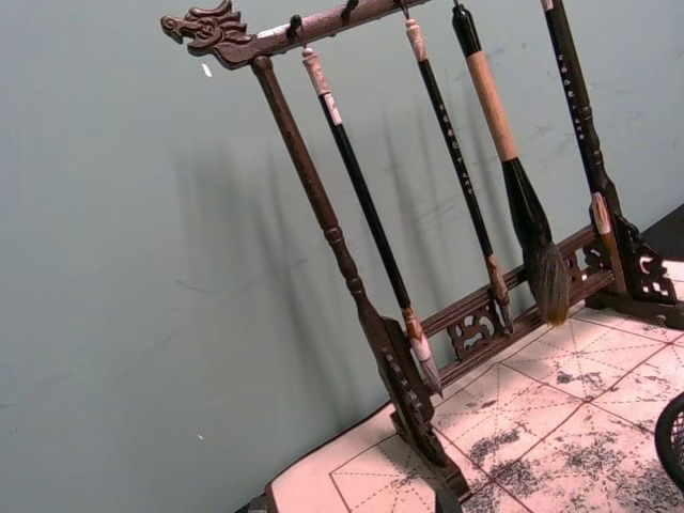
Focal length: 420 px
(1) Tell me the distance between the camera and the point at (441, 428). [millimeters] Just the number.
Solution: 330
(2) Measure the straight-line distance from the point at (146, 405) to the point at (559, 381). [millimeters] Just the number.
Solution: 337
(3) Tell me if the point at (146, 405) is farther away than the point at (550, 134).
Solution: no
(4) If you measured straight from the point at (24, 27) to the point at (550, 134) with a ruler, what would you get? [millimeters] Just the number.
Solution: 510
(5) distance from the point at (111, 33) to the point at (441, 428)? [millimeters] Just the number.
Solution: 414
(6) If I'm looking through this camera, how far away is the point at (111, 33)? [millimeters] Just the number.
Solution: 340
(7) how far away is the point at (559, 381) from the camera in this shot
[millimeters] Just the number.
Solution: 321
